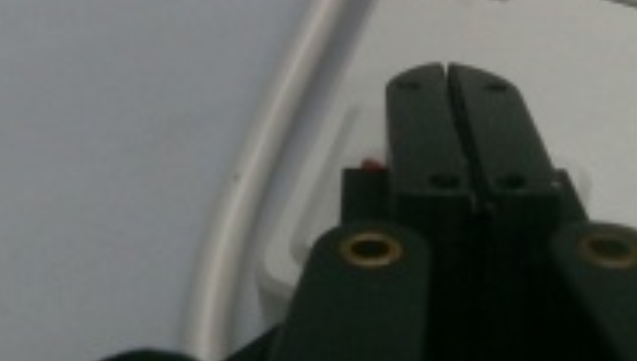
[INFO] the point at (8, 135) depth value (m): 0.147
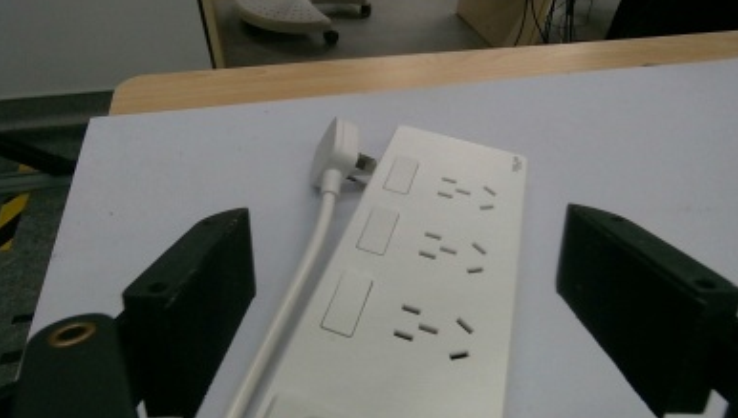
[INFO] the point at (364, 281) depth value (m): 0.186
